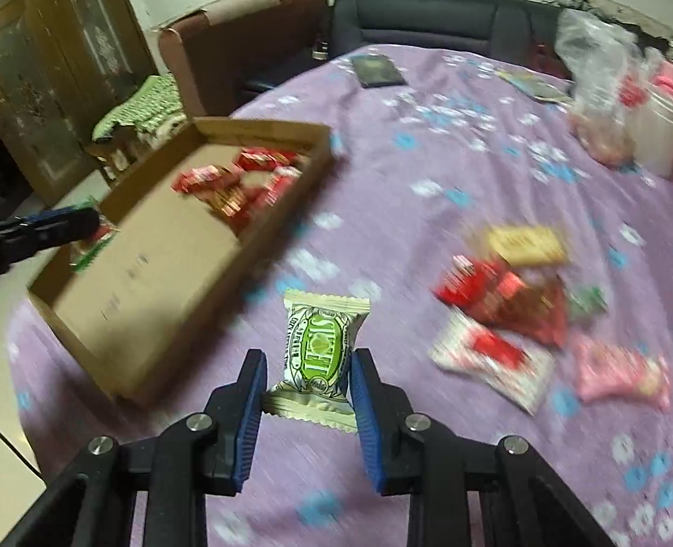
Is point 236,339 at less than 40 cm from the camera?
yep

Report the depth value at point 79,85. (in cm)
192.4 cm

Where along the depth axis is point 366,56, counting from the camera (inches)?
21.9 in

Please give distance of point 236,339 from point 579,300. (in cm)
24.4 cm

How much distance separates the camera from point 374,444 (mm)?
73 mm

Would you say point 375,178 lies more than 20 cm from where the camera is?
yep

